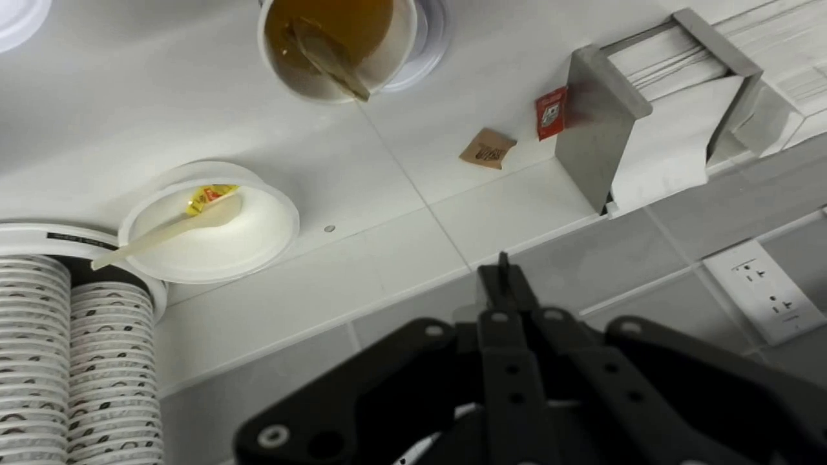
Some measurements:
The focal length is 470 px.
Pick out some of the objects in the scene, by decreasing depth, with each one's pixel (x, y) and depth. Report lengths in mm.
brown packet: [489, 148]; 568 mm
red packet: [550, 108]; 548 mm
white electrical outlet: [777, 307]; 547 mm
white bowl: [267, 223]; 492 mm
white spoon: [219, 212]; 474 mm
yellow packet: [205, 194]; 449 mm
stack of paper cups: [114, 414]; 420 mm
white plastic lid: [435, 30]; 406 mm
stack of paper cups: [35, 290]; 402 mm
white bowl: [12, 441]; 337 mm
cup of brown liquid: [378, 37]; 296 mm
white bowl: [393, 52]; 291 mm

